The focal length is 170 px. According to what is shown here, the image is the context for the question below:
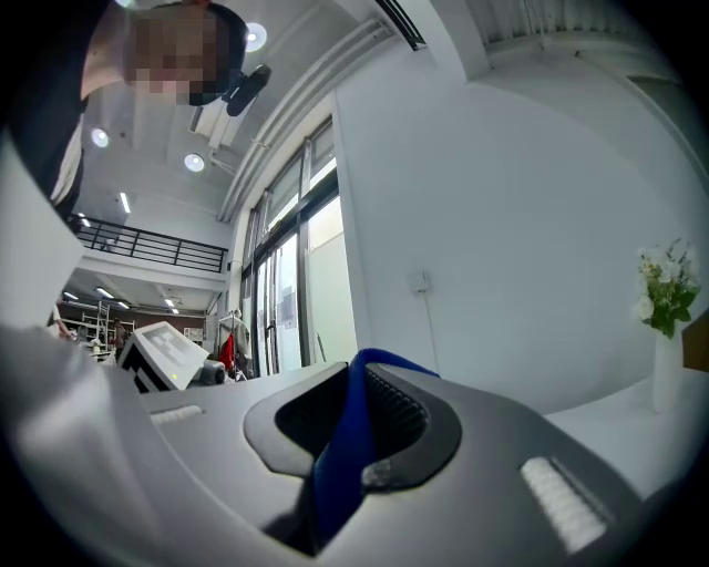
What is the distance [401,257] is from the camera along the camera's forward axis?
2.419 feet

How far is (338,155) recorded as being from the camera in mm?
1170

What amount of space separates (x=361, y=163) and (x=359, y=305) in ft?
3.053

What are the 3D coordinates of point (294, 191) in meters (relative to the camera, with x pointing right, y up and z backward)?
(-1.050, 1.488, -2.497)

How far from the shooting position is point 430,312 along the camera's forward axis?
0.623m

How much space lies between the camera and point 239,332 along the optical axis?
8.003 feet

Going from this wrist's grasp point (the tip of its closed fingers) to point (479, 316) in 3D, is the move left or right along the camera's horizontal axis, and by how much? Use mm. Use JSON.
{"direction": "right", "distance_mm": 433}

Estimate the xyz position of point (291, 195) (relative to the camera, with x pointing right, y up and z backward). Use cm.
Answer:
(-109.0, 141.9, -251.6)

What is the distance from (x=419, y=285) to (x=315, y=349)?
124.9cm

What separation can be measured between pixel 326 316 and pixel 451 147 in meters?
1.466

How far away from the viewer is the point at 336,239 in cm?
152.9

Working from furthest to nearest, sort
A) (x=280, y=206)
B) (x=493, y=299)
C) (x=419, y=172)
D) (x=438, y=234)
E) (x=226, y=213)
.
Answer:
1. (x=226, y=213)
2. (x=280, y=206)
3. (x=419, y=172)
4. (x=438, y=234)
5. (x=493, y=299)

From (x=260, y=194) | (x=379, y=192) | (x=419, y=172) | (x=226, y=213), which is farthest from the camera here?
(x=226, y=213)

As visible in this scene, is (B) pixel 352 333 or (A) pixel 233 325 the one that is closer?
(B) pixel 352 333

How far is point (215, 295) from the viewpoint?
4391mm

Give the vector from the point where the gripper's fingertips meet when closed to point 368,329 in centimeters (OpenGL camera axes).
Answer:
(6.0, -18.2, -67.7)

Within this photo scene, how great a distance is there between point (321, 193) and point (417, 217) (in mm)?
1322

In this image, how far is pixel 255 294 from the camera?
2678mm

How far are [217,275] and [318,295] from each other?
402.2 centimetres

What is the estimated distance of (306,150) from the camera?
233.2 cm

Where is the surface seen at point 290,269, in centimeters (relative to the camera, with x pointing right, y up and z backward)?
(-81.6, 13.3, -197.1)

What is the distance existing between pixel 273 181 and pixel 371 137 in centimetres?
331.6

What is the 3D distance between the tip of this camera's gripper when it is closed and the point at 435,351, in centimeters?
61.1

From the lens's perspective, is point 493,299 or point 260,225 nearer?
point 493,299

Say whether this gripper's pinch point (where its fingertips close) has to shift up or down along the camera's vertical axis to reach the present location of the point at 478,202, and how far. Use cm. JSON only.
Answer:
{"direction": "up", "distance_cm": 36.1}

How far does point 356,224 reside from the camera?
94.4 cm

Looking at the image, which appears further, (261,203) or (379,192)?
(261,203)
